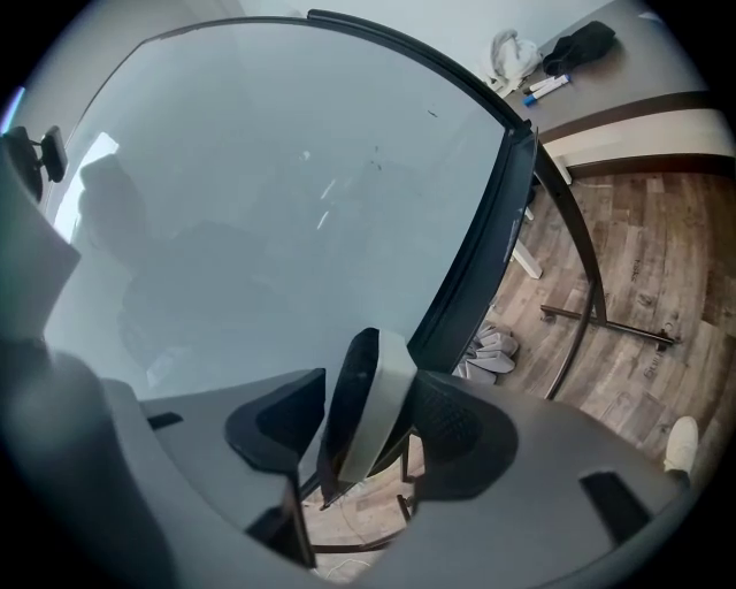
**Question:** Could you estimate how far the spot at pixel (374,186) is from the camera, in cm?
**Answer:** 12.5 cm

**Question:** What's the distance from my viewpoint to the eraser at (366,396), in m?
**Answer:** 0.077 m

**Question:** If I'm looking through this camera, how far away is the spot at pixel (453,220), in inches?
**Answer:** 5.4 in

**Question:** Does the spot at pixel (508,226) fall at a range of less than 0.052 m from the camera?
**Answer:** no

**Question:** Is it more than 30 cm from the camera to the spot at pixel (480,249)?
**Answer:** no

